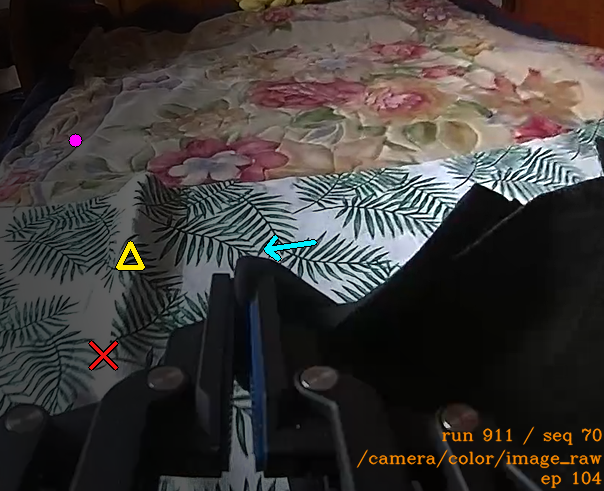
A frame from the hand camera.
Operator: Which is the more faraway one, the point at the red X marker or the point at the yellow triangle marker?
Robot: point at the yellow triangle marker
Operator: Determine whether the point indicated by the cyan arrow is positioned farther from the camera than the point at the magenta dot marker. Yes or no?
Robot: No.
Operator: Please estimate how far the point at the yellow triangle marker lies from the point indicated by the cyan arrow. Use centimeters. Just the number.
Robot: 13.9
